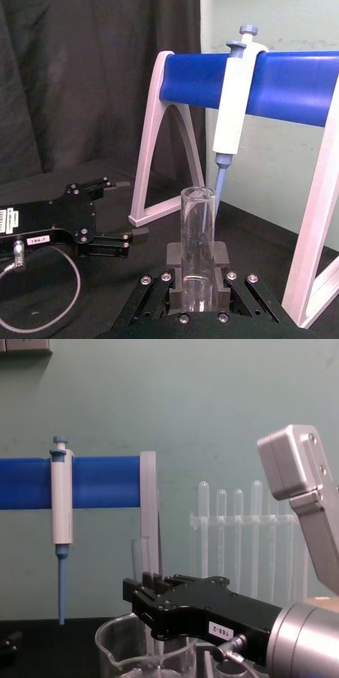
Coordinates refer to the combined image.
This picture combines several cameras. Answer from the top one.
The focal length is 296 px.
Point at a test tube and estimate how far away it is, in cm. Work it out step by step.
Pixel: (198, 219)
Opposite edges: (181, 249), (214, 249)
Span in pixels = 214 − 181 = 33 px
Physical span ≈ 1.6 cm
Distance = focal length × physical span ÷ span in pixels = 296 × 1.6 ÷ 33 = 14.4 cm
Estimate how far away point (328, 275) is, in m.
0.363
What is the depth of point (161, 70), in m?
0.443
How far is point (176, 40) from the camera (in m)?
0.805
